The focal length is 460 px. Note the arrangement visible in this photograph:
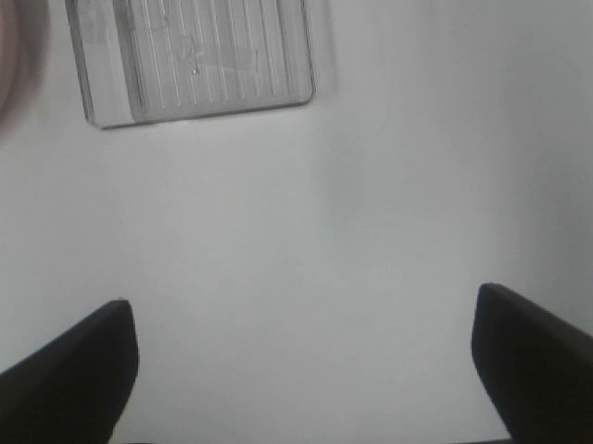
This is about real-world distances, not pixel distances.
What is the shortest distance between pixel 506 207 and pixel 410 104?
95 mm

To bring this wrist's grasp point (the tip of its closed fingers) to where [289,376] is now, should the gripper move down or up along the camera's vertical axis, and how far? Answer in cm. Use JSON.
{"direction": "down", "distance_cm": 9.1}

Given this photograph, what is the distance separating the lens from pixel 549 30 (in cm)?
29.8

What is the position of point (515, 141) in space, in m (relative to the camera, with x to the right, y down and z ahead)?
(0.144, -0.043, 0.307)

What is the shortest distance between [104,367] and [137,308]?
0.240m

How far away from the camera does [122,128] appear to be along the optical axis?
1.030 feet

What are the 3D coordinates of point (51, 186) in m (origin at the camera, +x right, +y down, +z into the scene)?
(-0.168, -0.013, 0.320)

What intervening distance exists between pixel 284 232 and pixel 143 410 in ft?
0.542

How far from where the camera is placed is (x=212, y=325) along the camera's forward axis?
0.328 m

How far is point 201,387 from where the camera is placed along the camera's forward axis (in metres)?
0.333

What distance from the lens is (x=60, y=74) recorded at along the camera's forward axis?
311 millimetres

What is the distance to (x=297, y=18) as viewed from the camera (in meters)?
0.301

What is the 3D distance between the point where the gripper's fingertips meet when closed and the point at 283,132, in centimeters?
20.7

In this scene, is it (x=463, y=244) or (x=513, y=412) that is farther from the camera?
(x=463, y=244)

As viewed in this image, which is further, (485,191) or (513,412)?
(485,191)

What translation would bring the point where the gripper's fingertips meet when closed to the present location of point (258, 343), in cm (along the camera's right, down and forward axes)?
(-2.7, 6.7, 20.8)

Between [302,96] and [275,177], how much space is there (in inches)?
2.23

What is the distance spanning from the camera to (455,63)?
302 millimetres

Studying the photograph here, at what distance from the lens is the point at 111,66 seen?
1.010 ft

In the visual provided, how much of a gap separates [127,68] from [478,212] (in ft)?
0.829

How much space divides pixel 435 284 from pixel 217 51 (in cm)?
21.5

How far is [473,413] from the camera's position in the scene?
329mm

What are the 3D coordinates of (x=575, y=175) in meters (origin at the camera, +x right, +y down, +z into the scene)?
(0.185, -0.020, 0.309)

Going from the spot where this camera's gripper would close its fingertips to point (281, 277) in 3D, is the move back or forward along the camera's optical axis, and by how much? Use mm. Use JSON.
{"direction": "forward", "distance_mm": 202}

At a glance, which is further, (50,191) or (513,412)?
(50,191)
